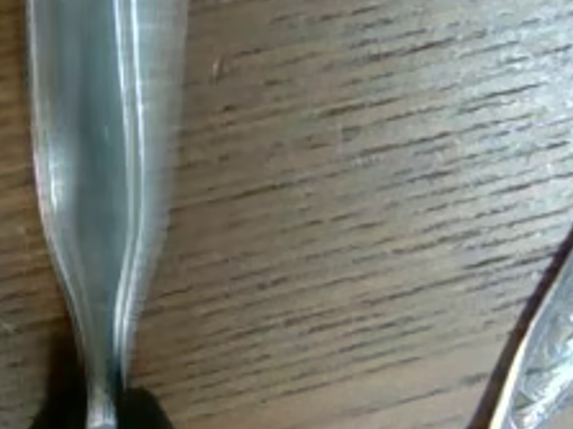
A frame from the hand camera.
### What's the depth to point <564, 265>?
About 0.106 m from the camera.

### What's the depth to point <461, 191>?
About 0.093 m from the camera.

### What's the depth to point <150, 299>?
About 0.088 m from the camera.

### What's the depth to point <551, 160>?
About 0.094 m from the camera.

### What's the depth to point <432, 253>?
About 0.098 m from the camera.

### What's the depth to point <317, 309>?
About 0.098 m from the camera.

